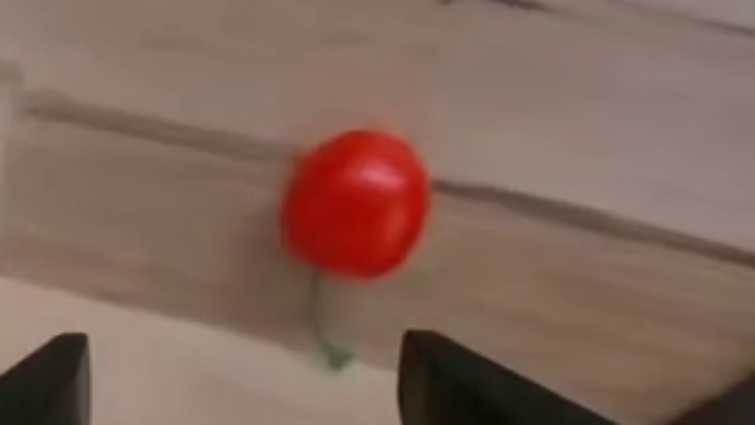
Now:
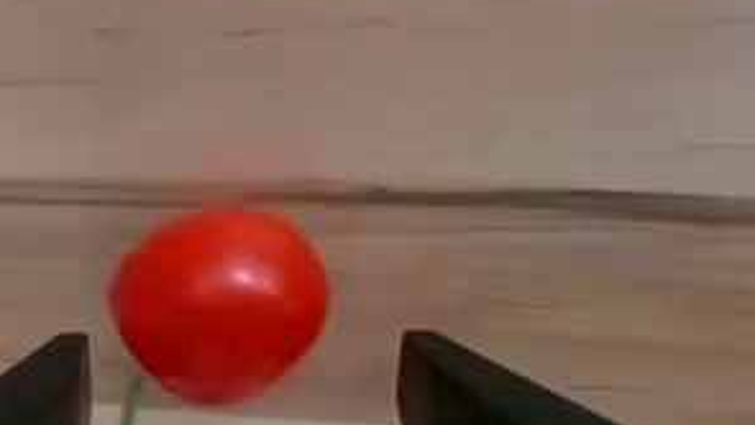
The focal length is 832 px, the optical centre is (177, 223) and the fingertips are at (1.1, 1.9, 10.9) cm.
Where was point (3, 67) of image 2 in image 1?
[161, 33]
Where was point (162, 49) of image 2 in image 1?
[277, 42]
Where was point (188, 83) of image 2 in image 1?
[288, 69]
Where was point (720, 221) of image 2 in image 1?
[616, 234]
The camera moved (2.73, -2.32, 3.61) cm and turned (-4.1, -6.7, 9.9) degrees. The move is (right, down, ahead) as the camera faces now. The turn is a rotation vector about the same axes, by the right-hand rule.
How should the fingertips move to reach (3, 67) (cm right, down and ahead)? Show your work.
In image 1: (161, 33)
Lens distortion: small
Without the rotation = (161, 33) rotated by (4.1, 6.7, -9.9) degrees = (220, -34)
Disparity in x = 220 - 3 = 217 px
Pixels from centre = 220 - 177 = 43 px
Depth = (focal length · move right - pixels from centre · move ahead) / disparity = (832 · 2.73 - 43 · 3.61) / 217 = (2271.36 - 155.23) / 217 = 2116.13 / 217 = 9.8 cm
Right of the camera = (x - centre x) · depth / focal length = (3 - 177) · 9.8 / 832 = -2.0 cm
Down from the camera = (y - centre y) · depth / focal length = (67 - 223) · 9.8 / 832 = -1.8 cm
Offset = (right, down, depth) - fingertips = (-2.0, -1.8, 9.8) - (1.1, 1.9, 10.9) = (-3.1, -3.7, -1.1) cm
Is that point where the fingertips would close? no
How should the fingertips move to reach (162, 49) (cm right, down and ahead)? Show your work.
In image 1: (277, 42)
Lens distortion: small
Without the rotation = (277, 42) rotated by (4.1, 6.7, -9.9) degrees = (341, -49)
Disparity in x = 341 - 162 = 179 px
Pixels from centre = 341 - 177 = 164 px
Depth = (focal length · move right - pixels from centre · move ahead) / disparity = (832 · 2.73 - 164 · 3.61) / 179 = (2271.36 - 592.04) / 179 = 1679.32 / 179 = 9.4 cm
Right of the camera = (x - centre x) · depth / focal length = (162 - 177) · 9.4 / 832 = -0.2 cm
Down from the camera = (y - centre y) · depth / focal length = (49 - 223) · 9.4 / 832 = -2.0 cm
Offset = (right, down, depth) - fingertips = (-0.2, -2.0, 9.4) - (1.1, 1.9, 10.9) = (-1.3, -3.9, -1.5) cm
Is that point where the fingertips would close? no
